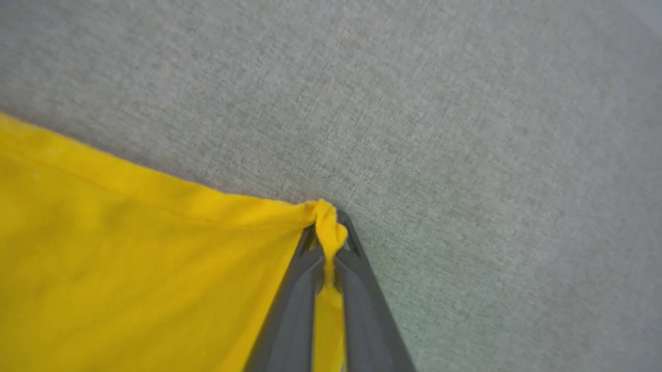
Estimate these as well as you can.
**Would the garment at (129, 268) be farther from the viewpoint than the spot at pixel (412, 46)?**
Nope

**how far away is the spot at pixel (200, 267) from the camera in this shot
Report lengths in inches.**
From the viewpoint of this photo, the spot at pixel (200, 267) is 3.4 inches away.

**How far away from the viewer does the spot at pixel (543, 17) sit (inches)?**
The camera is separated from the spot at pixel (543, 17) by 4.9 inches.

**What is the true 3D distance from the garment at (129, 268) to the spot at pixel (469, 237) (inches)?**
The estimated distance from the spot at pixel (469, 237) to the garment at (129, 268) is 5.1 inches.

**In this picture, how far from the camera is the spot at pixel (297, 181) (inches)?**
The depth at the spot at pixel (297, 181) is 3.8 inches.

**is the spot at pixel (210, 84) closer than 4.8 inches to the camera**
Yep

